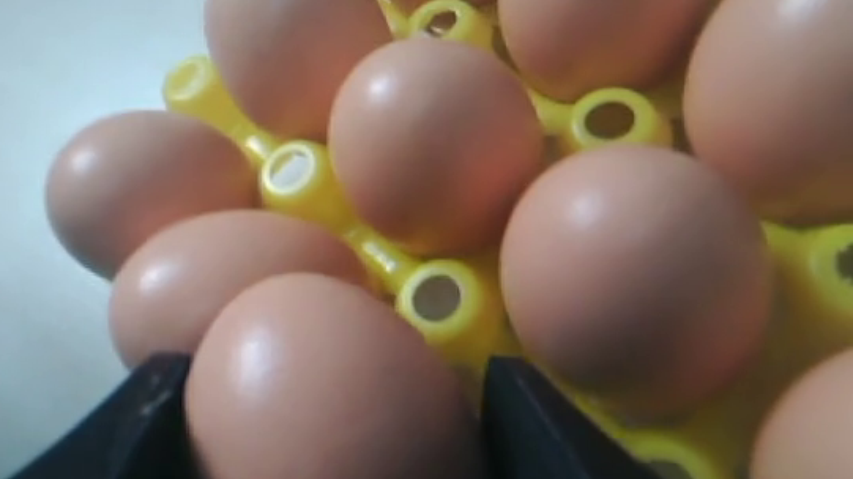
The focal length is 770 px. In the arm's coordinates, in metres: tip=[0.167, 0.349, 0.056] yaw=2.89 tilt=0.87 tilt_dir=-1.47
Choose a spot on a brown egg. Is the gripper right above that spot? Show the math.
Brown egg: at (335, 449)
Spot straight below the gripper: (342, 410)
Offset right in the image ~ 0.009 m
Offset up in the image ~ -0.010 m
Image right, in the arm's axes = (cos(yaw), sin(yaw)) = (cos(2.89), sin(2.89)) = (-0.969, 0.249)
Image up, in the arm's axes = (-sin(yaw), cos(yaw)) = (-0.249, -0.969)
Move = offset right * image right + offset up * image up = 0.009 * (-0.969, 0.249) + (-0.010) * (-0.249, -0.969) = (-0.006, 0.012) m
Target = tip + move = (0.167, 0.349) + (-0.006, 0.012) = (0.161, 0.361) m
Length of the move = sqrt((-0.006)**2 + 0.012**2) = 0.013 m
Lined up (within 0.02 m)? 0.013 < 0.02, so yes
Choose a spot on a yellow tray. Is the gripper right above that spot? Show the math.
Yellow tray: at (439, 298)
Spot straight below the gripper: (342, 410)
Offset right in the image ~ 0.009 m
Offset up in the image ~ 0.025 m
Image right, in the arm's axes = (cos(yaw), sin(yaw)) = (cos(2.89), sin(2.89)) = (-0.969, 0.249)
Image up, in the arm's axes = (-sin(yaw), cos(yaw)) = (-0.249, -0.969)
Move = offset right * image right + offset up * image up = 0.009 * (-0.969, 0.249) + 0.025 * (-0.249, -0.969) = (-0.015, -0.022) m
Target = tip + move = (0.167, 0.349) + (-0.015, -0.022) = (0.152, 0.327) m
Length of the move = sqrt((-0.015)**2 + (-0.022)**2) = 0.027 m
Lined up (within 0.02 m)? 0.027 >= 0.02, so no
